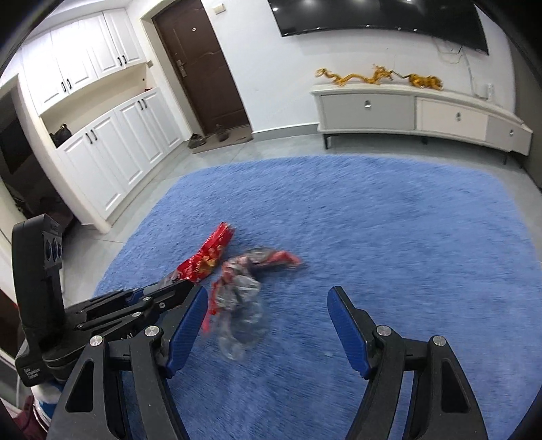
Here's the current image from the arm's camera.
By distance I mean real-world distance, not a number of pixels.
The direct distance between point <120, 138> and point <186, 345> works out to 2.185 m.
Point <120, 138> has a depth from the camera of 1.459 m.
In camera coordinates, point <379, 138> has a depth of 1.203 m.
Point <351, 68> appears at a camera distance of 0.952 m.
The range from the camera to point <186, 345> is 0.077 m.
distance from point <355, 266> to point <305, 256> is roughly 0.044 m
